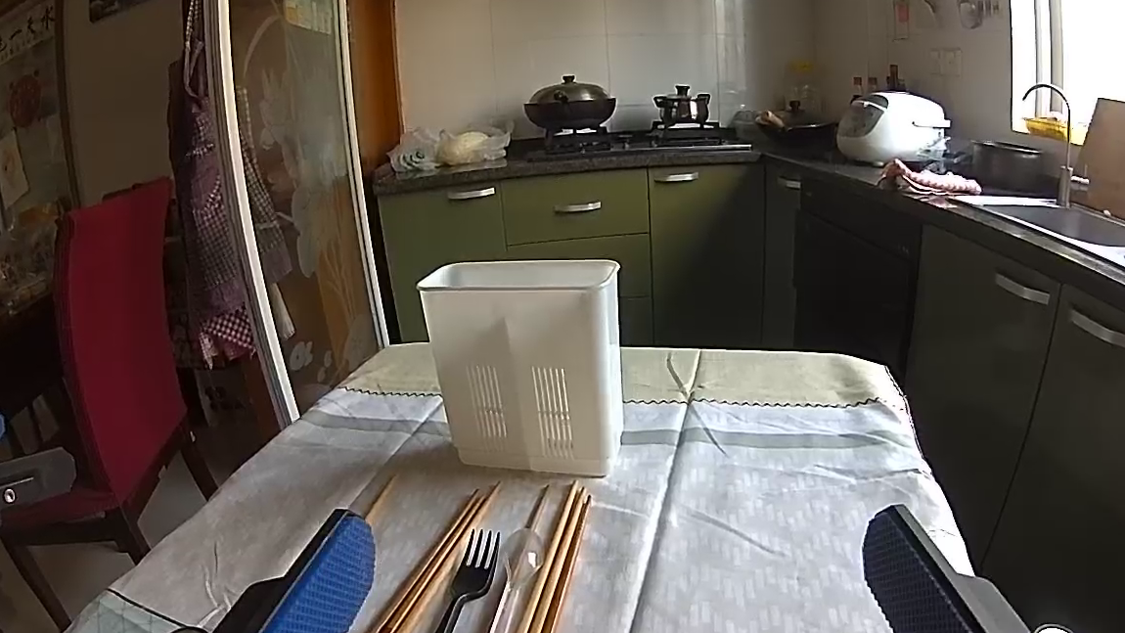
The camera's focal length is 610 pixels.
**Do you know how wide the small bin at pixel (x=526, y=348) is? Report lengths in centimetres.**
14.1 centimetres.

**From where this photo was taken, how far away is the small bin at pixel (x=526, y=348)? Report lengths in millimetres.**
427 millimetres.

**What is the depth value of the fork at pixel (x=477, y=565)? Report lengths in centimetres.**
37.9 centimetres.

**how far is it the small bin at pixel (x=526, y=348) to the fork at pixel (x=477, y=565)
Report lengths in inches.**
6.1 inches.

